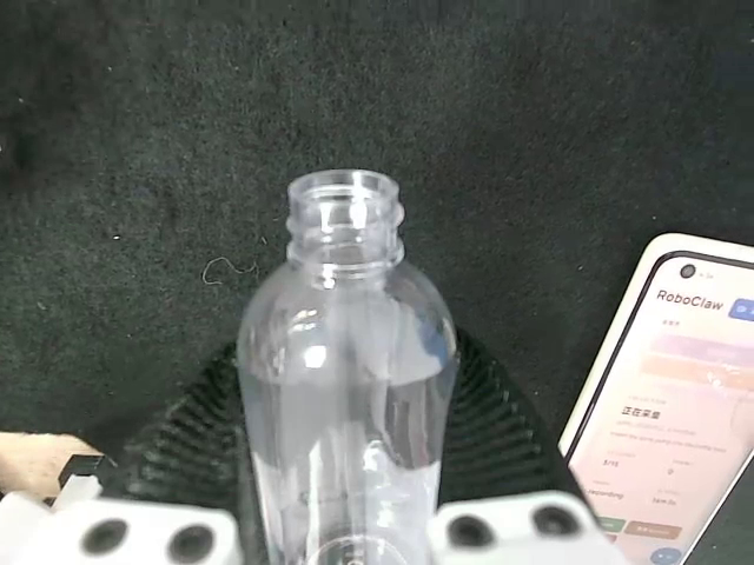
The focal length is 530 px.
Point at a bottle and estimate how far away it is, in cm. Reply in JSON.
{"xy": [349, 364], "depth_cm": 10.5}
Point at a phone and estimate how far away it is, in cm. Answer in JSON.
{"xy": [657, 438], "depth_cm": 19.4}
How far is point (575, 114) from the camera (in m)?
0.16
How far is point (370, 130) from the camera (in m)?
0.16
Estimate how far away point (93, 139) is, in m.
0.16
